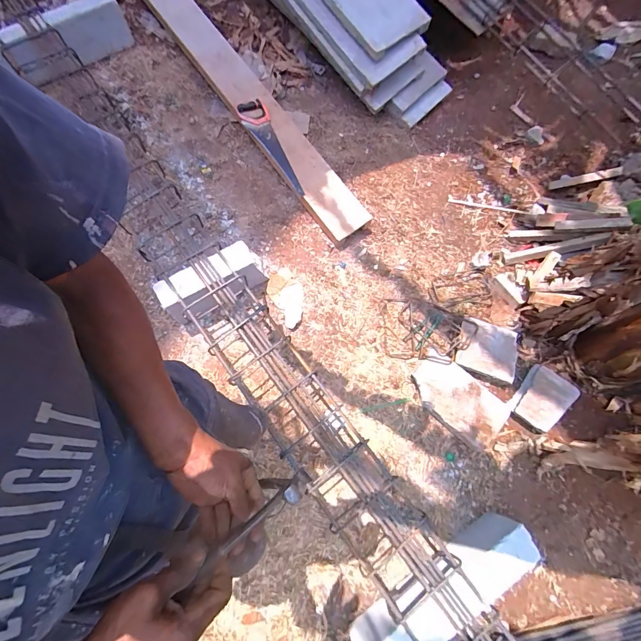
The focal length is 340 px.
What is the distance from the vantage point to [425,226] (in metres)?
1.469

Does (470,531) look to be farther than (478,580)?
Yes

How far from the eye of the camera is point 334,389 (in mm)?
1263

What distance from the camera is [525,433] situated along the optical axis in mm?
1186

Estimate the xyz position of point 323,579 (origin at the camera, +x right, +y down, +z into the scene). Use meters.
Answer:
(0.010, 0.807, 1.067)

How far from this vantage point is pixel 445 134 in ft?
5.069

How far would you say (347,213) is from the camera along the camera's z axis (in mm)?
1372

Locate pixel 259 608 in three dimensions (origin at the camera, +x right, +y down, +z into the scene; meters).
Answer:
(-0.184, 0.873, 1.038)

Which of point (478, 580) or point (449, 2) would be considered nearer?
point (478, 580)

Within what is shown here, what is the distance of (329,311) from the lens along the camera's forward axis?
1350 millimetres

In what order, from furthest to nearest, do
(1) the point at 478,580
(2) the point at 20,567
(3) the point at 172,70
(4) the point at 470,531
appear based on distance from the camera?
(3) the point at 172,70 → (4) the point at 470,531 → (1) the point at 478,580 → (2) the point at 20,567

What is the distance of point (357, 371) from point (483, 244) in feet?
2.512

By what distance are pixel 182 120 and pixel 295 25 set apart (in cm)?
66.6

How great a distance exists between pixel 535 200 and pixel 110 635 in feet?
5.760

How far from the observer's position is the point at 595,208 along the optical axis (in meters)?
1.381

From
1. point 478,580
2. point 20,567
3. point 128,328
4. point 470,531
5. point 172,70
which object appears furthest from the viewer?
point 172,70

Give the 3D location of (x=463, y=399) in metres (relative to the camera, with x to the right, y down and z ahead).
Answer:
(0.494, 0.275, 1.183)

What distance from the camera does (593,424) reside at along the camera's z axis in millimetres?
1111

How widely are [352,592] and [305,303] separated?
0.967 metres

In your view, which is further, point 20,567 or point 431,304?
point 431,304

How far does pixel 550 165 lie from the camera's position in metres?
1.477

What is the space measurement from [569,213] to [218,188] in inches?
55.97

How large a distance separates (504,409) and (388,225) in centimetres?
84.6
